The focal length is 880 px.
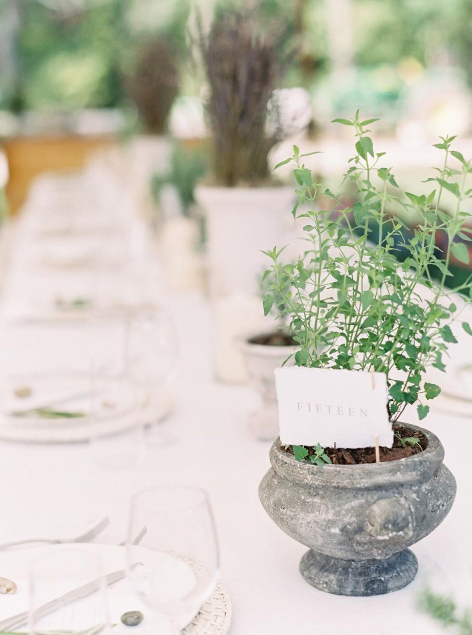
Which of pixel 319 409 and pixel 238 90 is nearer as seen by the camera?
pixel 319 409

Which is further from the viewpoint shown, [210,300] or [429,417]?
[210,300]

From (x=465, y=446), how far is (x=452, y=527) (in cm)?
27

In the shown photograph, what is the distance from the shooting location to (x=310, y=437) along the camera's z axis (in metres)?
0.80

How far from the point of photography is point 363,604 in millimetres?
820

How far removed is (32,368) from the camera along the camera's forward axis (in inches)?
66.5

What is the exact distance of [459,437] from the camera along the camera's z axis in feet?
4.17

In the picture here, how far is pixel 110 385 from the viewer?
4.82ft

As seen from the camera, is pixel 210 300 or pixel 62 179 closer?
pixel 210 300

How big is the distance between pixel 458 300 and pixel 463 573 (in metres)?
1.39

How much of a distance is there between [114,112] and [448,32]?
9.14 m

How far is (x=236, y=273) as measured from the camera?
2026mm

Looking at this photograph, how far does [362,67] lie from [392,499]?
24223mm

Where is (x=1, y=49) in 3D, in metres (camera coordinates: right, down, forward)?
(-5.92, -6.78, 22.24)

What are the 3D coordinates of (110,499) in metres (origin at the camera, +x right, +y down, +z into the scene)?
(-0.16, 0.23, 1.11)

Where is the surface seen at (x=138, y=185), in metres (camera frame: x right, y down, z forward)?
(-0.54, -0.73, 4.84)

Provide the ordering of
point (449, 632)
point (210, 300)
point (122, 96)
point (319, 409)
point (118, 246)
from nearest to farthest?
point (449, 632) → point (319, 409) → point (210, 300) → point (118, 246) → point (122, 96)

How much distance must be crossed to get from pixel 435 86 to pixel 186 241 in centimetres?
1592

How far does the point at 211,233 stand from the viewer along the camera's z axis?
204 centimetres

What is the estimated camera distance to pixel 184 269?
2.52 m

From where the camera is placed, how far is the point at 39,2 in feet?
73.9

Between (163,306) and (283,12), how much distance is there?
836 mm

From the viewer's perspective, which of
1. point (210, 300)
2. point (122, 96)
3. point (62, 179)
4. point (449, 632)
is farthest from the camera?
point (122, 96)
